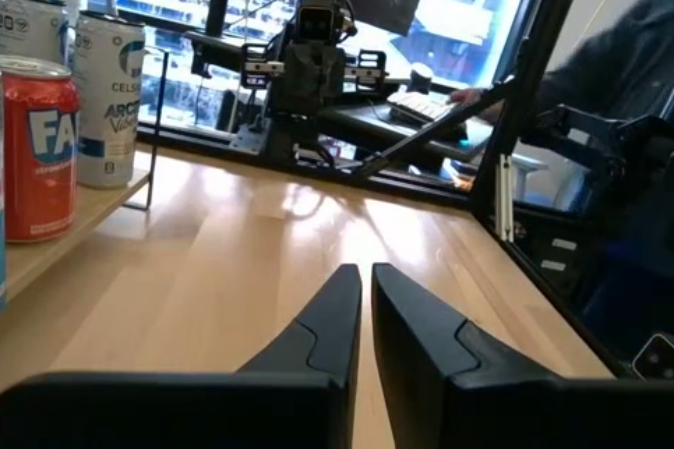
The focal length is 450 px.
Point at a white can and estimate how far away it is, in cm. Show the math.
Location: (110, 42)
Opposite edges: (100, 187), (111, 18)
Size in the image = √((111 - 100)² + (187 - 18)²) = 169 px
Actual size ≈ 15.5 cm
Distance = focal length × actual size / size in the image = 450 × 15.5 / 169 = 41.3 cm
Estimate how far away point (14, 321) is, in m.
0.311
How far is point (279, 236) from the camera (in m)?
0.530
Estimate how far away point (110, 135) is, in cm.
41.5
